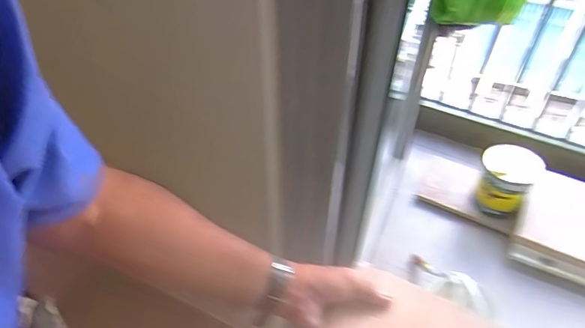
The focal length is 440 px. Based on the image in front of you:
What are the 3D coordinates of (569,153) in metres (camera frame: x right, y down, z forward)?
(1.040, -0.038, 1.658)

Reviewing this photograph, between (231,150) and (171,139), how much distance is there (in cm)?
9.2

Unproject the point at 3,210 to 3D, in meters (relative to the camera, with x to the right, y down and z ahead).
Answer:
(-0.158, 0.026, 0.242)

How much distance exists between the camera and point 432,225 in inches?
60.59

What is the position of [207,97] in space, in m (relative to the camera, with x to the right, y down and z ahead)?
(-0.116, -0.091, 0.604)

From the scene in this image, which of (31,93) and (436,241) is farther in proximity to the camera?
(436,241)

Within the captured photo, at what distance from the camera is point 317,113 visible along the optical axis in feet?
2.436

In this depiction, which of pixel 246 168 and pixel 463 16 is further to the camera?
pixel 463 16

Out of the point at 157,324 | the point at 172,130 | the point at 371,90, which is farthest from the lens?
the point at 157,324

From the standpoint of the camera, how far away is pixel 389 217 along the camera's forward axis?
61.86 inches

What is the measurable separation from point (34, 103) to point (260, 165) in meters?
0.451

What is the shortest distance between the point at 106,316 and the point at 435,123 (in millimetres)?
1359

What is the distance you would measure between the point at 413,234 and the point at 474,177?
317mm

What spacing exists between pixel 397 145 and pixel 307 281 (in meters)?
1.253

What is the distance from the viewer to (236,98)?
59.1 centimetres

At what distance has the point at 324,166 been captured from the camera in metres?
0.809

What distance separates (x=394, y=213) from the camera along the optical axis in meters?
1.569

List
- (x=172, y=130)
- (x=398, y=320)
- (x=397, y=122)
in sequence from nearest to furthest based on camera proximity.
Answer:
(x=398, y=320) → (x=172, y=130) → (x=397, y=122)

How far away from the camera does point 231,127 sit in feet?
2.079

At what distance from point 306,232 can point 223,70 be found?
1.395ft

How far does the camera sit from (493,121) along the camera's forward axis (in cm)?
174.2

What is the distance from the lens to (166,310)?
3.913ft

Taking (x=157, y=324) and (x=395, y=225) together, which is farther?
(x=395, y=225)
